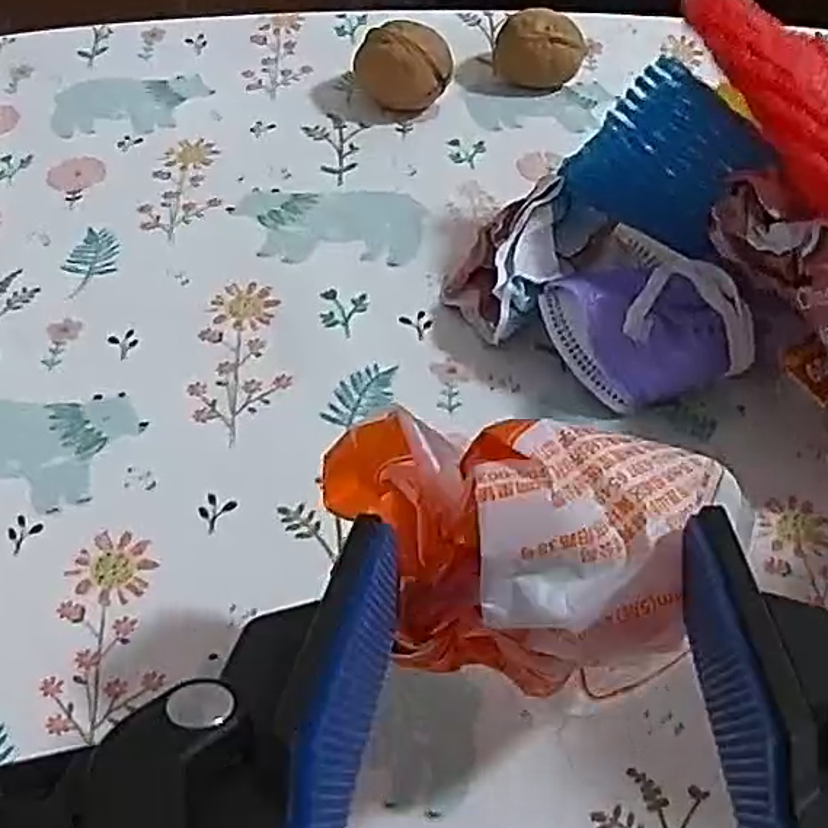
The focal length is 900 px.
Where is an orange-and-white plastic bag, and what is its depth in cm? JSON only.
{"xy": [540, 543], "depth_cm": 11.0}
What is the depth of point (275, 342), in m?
0.25
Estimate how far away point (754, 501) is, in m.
0.23
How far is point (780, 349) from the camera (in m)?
0.25
